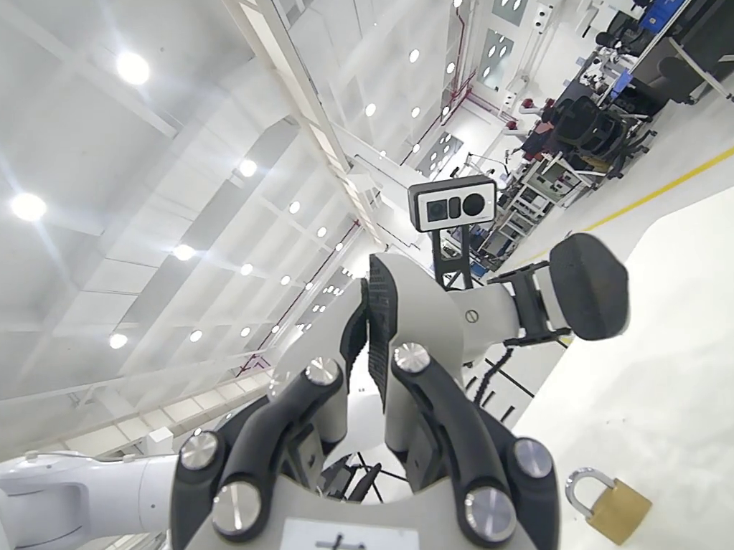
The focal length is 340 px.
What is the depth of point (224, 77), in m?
3.12
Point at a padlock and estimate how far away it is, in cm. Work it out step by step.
Location: (609, 500)
Opposite edges: (587, 523), (619, 479)
Apparent size = sqrt((619 - 587)^2 + (523 - 479)^2) = 54 px
Real size ≈ 4.5 cm
Depth = focal length * real size / apparent size = 340 * 4.5 / 54 = 28.3 cm
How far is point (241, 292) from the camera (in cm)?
536.4
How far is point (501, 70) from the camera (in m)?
5.94
